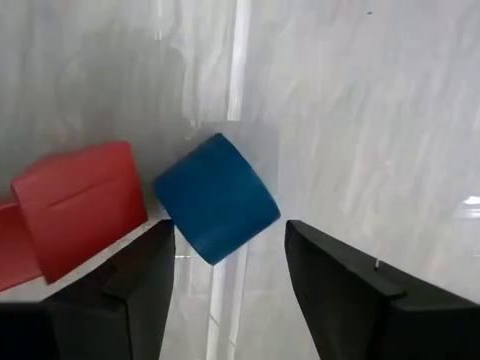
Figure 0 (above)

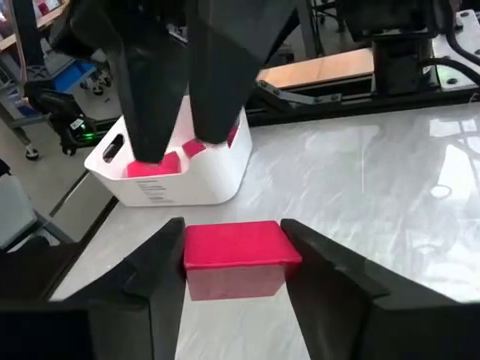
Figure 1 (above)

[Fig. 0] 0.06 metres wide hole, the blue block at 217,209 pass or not yes
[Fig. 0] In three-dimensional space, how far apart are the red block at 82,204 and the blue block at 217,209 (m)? 0.041
